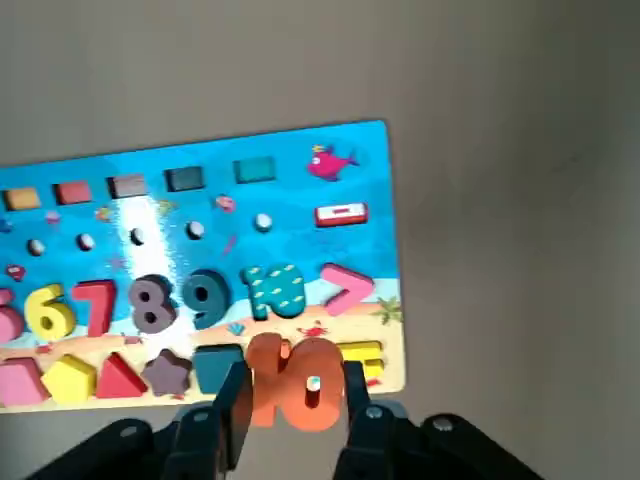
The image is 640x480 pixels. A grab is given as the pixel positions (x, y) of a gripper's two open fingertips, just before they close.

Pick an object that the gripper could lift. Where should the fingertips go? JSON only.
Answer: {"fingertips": [[23, 262], [79, 358]]}

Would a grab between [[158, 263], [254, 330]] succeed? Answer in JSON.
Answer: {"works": true}

